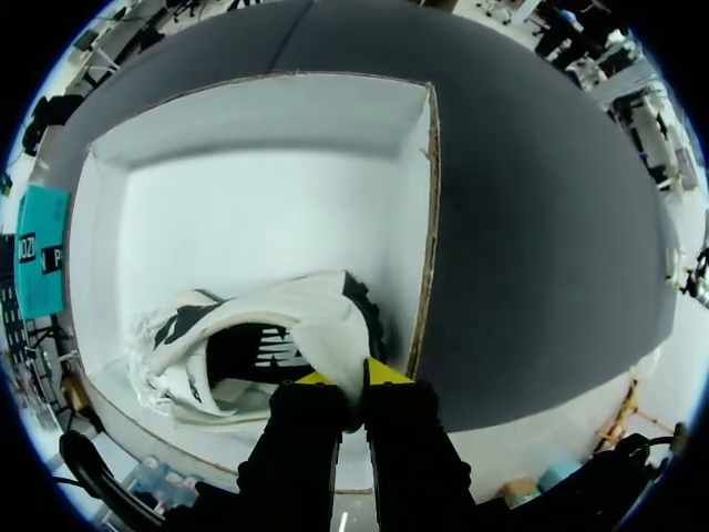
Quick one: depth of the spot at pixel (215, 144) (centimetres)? 19.1 cm
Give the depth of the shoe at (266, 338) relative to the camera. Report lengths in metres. 0.164 m
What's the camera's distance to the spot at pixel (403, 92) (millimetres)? 113 mm
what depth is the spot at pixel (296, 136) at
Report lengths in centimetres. 19.1 cm
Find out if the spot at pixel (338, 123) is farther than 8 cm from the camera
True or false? true
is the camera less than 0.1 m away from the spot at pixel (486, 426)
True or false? false
